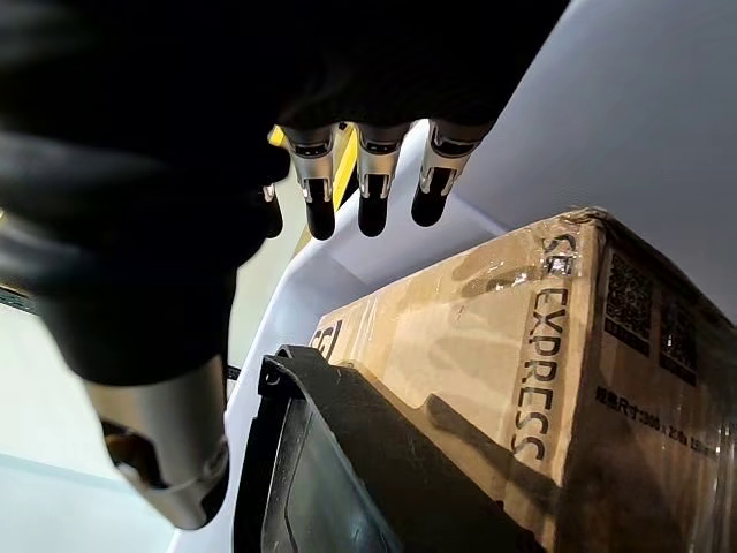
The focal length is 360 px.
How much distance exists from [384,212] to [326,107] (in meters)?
0.09

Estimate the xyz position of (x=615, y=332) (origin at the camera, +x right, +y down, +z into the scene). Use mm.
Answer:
(77, 11, 105)

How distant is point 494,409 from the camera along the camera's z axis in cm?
11.2

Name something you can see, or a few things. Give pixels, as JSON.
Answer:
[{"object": "cardboard carton", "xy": [484, 345]}]

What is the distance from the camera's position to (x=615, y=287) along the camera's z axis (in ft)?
0.36

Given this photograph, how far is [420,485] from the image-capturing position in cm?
8.3

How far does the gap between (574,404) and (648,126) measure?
143 mm

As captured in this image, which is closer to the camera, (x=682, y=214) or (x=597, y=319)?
(x=597, y=319)

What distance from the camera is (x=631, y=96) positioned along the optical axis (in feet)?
0.51

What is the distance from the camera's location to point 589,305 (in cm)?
10.5

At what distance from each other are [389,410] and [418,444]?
20 mm

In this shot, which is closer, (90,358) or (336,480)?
(90,358)

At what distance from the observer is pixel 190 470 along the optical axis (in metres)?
0.07

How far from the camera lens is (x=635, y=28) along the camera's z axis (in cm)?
13.8

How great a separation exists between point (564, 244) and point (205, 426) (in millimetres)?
118

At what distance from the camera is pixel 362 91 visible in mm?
68

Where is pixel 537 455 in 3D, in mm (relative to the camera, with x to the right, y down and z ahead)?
(50, 43, 98)

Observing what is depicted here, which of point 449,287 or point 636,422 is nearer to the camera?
point 636,422
